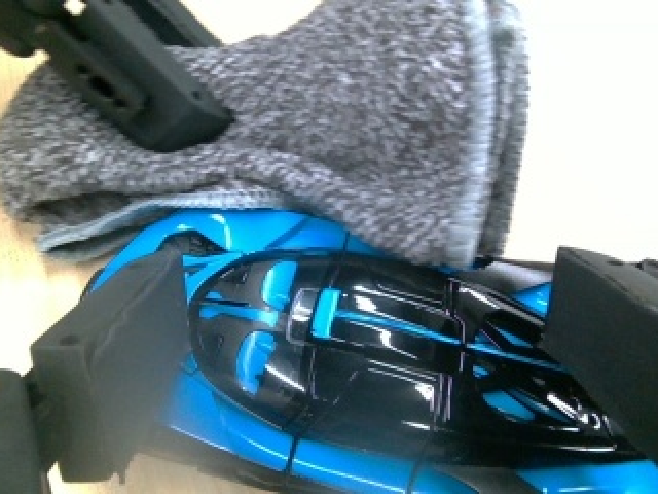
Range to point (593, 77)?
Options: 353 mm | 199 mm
199 mm
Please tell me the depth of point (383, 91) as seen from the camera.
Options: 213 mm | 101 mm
101 mm
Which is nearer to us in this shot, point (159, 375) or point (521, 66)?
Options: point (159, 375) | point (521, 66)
point (159, 375)
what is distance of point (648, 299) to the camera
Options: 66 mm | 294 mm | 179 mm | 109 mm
66 mm
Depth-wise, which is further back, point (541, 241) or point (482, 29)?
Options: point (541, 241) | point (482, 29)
point (541, 241)
